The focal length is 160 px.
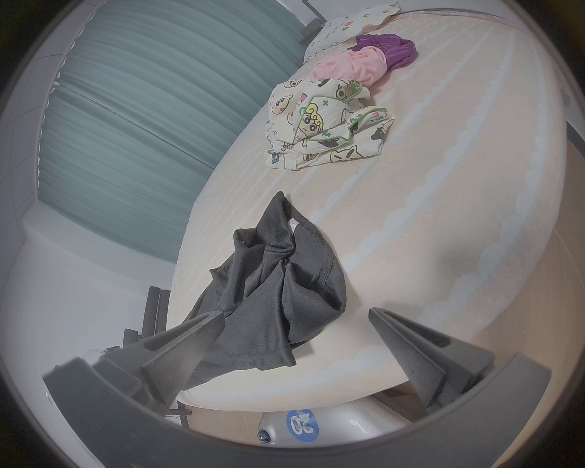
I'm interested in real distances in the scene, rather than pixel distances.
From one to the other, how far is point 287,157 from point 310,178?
70mm

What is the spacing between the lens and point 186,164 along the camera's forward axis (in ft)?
4.516

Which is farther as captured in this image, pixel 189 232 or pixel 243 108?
pixel 243 108

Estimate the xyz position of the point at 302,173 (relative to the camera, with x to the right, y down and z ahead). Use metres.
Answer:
(0.016, -0.100, 0.251)

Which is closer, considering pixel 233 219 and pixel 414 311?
pixel 414 311

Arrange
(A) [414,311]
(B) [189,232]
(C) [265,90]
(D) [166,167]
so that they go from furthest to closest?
1. (D) [166,167]
2. (C) [265,90]
3. (B) [189,232]
4. (A) [414,311]

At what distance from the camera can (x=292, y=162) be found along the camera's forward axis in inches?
10.21

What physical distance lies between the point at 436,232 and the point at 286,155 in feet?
0.814

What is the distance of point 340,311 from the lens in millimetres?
117

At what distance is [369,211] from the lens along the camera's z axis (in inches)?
5.67

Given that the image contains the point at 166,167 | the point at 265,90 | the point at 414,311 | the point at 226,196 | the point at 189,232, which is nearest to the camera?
the point at 414,311

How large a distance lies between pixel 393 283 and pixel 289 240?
0.384 feet

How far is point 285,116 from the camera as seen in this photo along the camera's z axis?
0.804 ft

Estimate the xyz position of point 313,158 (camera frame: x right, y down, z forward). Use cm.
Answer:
(3.2, -11.4, 22.2)

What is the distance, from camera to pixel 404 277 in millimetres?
102

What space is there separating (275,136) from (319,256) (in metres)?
0.259

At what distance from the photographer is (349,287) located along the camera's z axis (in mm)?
129

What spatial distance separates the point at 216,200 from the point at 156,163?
139.0 centimetres

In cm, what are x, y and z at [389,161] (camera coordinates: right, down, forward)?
(10.5, -7.8, 14.5)

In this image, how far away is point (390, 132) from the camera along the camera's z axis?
0.511 feet

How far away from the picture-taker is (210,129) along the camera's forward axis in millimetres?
1228

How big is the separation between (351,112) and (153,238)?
8.552 ft

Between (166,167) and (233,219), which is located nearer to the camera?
(233,219)
